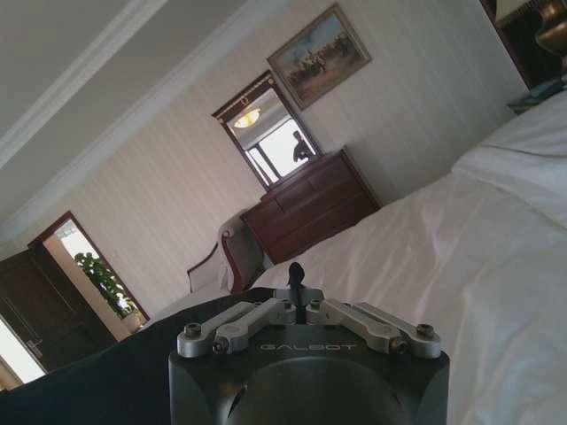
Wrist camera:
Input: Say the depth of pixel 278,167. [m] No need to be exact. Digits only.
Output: 3.6
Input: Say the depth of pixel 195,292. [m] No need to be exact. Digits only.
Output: 4.0
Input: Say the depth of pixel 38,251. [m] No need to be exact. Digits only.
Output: 4.6
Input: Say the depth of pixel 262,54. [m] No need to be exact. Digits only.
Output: 3.4
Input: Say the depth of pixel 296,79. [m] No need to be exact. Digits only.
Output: 3.4
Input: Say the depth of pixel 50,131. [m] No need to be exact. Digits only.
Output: 3.2
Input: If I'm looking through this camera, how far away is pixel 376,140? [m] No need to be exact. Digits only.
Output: 3.4
